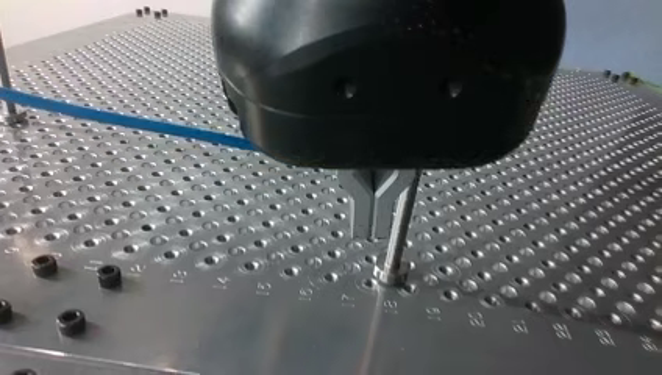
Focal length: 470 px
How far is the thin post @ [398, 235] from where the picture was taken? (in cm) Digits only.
22.7
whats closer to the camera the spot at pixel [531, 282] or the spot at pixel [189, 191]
spot at pixel [531, 282]
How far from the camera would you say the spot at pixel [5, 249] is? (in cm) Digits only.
22.5
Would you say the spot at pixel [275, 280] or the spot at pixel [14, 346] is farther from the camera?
spot at pixel [275, 280]
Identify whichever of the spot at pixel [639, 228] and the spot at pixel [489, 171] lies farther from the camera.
spot at pixel [489, 171]
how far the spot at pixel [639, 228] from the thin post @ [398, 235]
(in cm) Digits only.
20.0
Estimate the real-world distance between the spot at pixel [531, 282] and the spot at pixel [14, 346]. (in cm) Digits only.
23.6
